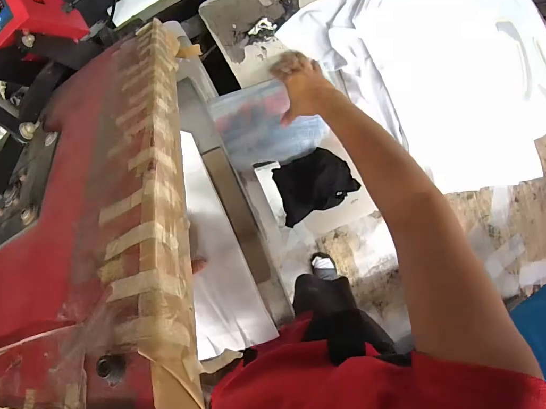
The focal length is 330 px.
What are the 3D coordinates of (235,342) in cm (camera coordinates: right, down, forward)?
(-5.7, 23.8, 53.1)

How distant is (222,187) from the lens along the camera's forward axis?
1.684 feet

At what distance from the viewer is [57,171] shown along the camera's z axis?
0.259m

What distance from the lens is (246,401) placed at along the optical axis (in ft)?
1.154

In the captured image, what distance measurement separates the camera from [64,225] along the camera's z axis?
213 millimetres

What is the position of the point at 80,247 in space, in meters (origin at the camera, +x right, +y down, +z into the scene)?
(-0.127, 0.028, 0.191)

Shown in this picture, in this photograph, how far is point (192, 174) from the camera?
51.2 cm

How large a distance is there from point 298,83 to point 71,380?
1.688 feet

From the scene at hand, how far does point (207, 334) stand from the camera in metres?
0.534

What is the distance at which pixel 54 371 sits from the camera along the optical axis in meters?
0.143

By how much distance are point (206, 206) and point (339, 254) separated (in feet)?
3.194

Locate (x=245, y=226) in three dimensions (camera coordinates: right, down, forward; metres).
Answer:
(-0.043, 0.035, 0.510)

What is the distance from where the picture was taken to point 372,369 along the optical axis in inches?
10.93

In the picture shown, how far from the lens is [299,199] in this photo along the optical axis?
59.6 centimetres

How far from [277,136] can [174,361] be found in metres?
0.524

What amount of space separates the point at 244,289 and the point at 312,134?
0.312 metres
